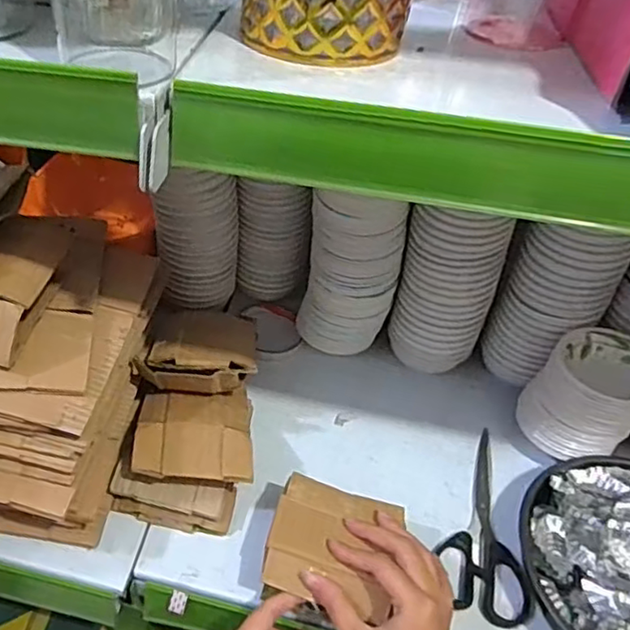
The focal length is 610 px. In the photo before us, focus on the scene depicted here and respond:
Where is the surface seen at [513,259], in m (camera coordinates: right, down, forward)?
(0.181, -0.051, 0.628)

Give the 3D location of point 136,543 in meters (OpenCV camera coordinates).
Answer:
(-0.152, 0.195, 0.493)

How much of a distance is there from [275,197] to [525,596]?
42.3 cm

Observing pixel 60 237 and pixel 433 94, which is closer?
pixel 433 94

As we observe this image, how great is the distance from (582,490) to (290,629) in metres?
0.286

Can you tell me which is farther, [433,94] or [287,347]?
[287,347]

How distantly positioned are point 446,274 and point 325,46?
0.306 m

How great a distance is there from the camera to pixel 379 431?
0.634 meters

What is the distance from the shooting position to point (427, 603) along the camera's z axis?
416 millimetres

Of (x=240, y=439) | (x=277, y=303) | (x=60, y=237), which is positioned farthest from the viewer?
(x=277, y=303)

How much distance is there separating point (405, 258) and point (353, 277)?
0.181 ft

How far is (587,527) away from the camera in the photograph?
54.5cm

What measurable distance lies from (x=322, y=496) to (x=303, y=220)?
29.5cm

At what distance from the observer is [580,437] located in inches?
24.39

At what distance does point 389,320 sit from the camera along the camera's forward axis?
0.683 meters

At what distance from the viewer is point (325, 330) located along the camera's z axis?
666 mm

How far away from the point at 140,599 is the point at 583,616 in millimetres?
348

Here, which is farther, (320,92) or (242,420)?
(242,420)

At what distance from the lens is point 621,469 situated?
59.3 centimetres

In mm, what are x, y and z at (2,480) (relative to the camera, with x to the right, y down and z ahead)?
(-234, 125, 421)

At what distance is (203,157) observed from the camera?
0.340m

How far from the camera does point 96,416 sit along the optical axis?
42.8cm

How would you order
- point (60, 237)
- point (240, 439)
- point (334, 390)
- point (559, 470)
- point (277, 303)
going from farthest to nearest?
point (277, 303) > point (334, 390) > point (559, 470) > point (240, 439) > point (60, 237)
